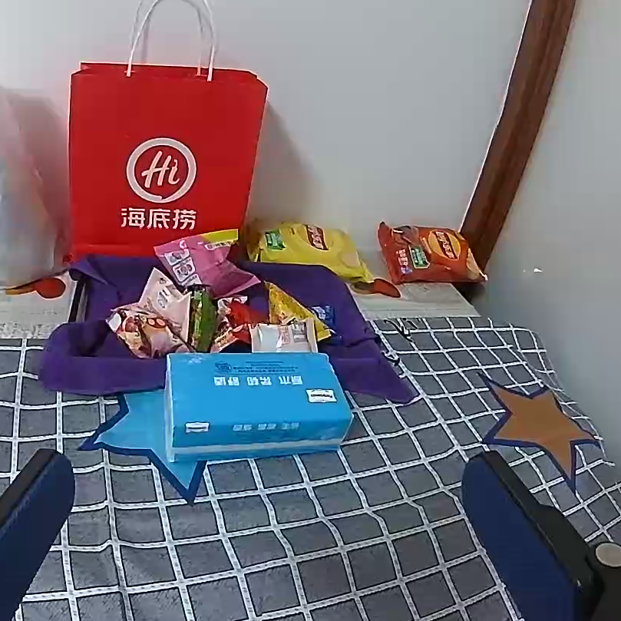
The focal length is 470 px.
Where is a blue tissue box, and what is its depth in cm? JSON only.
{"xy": [227, 404], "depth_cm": 38.1}
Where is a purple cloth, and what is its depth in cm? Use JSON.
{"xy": [82, 356], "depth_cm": 44.9}
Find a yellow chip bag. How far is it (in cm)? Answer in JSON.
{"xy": [291, 242], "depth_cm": 67.7}
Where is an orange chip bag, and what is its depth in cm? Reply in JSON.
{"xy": [414, 252], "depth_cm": 74.7}
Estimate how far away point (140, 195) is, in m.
0.553
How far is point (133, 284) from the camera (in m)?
0.585
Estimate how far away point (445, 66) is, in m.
0.635
